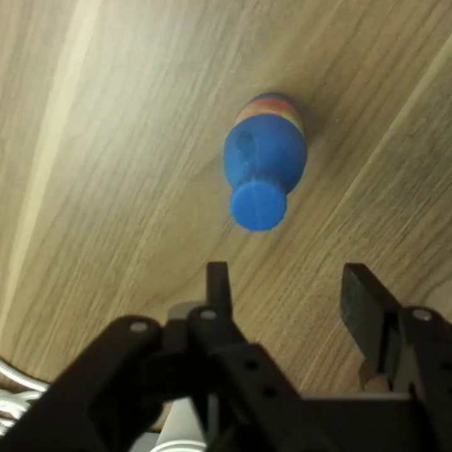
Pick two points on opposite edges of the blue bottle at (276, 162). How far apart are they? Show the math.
Physical size ≈ 3.1 cm
Opposite edges: (223, 162), (306, 162)
Apparent size = 306 − 223 = 83 px
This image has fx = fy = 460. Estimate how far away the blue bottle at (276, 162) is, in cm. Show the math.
Distance from the camera = focal length × physical size / apparent size = 460 × 3.1 / 83 = 17.2 cm
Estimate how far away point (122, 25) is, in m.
0.227
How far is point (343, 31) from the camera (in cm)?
21.1
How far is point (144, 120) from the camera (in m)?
0.246
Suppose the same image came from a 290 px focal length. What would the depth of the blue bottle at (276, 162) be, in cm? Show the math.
Distance from the camera = focal length × physical size / apparent size = 290 × 3.1 / 83 = 10.8 cm
